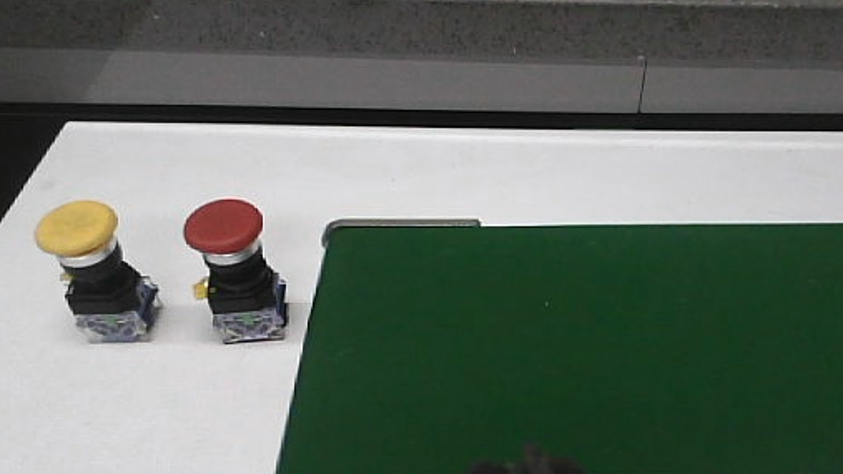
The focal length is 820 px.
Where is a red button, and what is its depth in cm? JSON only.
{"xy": [221, 227], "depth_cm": 40.7}
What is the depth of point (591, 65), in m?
0.559
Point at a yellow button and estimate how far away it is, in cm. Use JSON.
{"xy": [77, 227], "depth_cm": 40.5}
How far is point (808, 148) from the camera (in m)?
0.577
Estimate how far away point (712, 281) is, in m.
0.390
